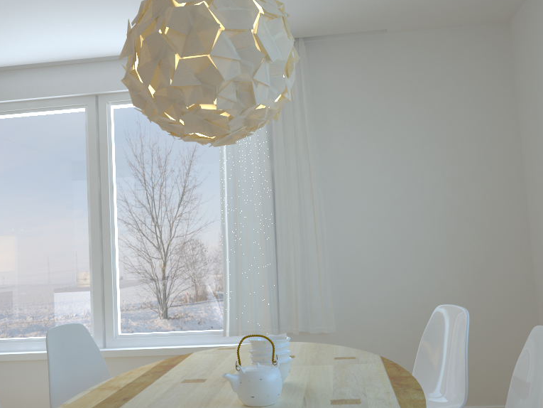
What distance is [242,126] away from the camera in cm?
220

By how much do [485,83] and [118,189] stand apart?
9.14ft

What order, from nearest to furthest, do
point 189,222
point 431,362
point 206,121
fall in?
point 206,121 → point 431,362 → point 189,222

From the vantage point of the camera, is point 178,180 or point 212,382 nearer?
point 212,382

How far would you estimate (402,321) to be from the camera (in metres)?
4.39

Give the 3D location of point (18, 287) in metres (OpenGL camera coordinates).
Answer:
(-1.94, -0.64, -4.78)

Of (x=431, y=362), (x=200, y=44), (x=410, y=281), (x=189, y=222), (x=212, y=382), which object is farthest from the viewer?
(x=189, y=222)

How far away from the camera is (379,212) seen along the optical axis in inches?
175

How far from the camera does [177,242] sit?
4680 mm

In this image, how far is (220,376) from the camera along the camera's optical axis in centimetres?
243

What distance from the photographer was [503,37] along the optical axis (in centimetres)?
445

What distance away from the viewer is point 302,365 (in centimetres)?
257

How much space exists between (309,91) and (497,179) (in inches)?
56.8

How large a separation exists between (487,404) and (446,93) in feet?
7.01

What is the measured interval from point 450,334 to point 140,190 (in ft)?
8.71

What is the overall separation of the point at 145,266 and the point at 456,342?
256 centimetres

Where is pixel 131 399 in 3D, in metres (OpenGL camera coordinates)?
(-0.47, -0.65, -2.11)

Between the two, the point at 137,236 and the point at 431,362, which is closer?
the point at 431,362

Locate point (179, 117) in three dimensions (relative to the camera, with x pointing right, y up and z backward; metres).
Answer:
(-0.31, 0.29, -2.08)

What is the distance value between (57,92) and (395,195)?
104 inches

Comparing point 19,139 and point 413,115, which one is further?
point 19,139

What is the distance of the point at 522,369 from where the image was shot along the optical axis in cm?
220

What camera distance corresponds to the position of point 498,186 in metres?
4.38
